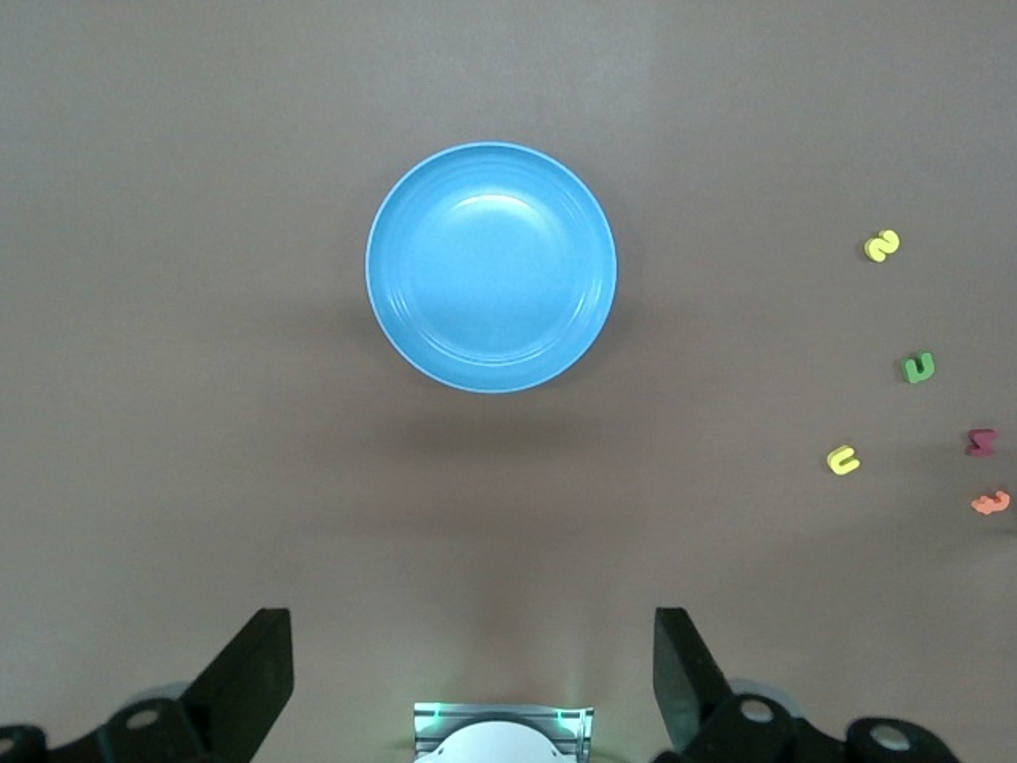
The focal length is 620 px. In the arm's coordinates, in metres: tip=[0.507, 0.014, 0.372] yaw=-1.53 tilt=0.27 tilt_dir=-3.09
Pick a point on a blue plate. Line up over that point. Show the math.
Blue plate: pixel (493, 269)
Where the gripper would land: (498, 305)
Error right in the picture: about -0.003 m
Error up in the picture: about 0.030 m
Picture right, in the arm's axes = (cos(yaw), sin(yaw)) = (cos(-1.53), sin(-1.53)) = (0.041, -0.999)
Picture up, in the arm's axes = (-sin(yaw), cos(yaw)) = (0.999, 0.041)
Move = error right * picture right + error up * picture up = -0.003 * (0.041, -0.999) + 0.030 * (0.999, 0.041) = (0.030, 0.004) m
New position = tip + move = (0.507, 0.014) + (0.030, 0.004) = (0.537, 0.018) m
Distance to move = sqrt(0.030^2 + 0.004^2) = 0.030 m
Lined up to begin with (within 0.02 m)? 0.030 >= 0.02, so no
